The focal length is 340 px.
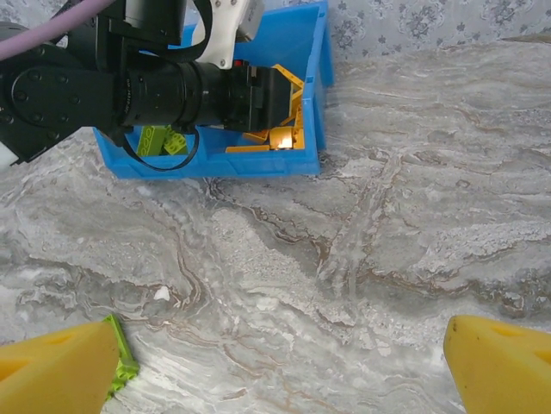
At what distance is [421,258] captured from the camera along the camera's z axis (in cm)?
35.0

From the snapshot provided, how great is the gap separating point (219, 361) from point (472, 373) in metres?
0.307

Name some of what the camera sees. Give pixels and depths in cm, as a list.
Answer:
- table (386, 241): 36.9 cm

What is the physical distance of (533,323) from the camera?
0.293 meters

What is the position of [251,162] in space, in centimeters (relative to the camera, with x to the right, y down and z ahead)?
(-3.1, -5.6, 41.8)

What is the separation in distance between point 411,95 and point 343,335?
348 mm

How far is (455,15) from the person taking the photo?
0.499m

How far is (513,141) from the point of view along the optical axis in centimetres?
39.8

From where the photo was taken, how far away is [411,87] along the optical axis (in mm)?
489

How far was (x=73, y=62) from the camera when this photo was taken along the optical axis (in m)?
0.206

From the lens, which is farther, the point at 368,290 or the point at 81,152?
the point at 81,152

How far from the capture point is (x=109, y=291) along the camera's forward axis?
426 mm

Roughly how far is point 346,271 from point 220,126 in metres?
0.201

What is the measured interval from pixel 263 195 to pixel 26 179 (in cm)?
46.6

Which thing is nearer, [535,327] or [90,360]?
[90,360]

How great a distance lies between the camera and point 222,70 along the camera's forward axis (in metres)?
0.310

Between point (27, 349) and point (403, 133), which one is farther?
point (403, 133)

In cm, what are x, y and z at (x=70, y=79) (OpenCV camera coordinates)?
(-12.6, -7.7, 20.2)
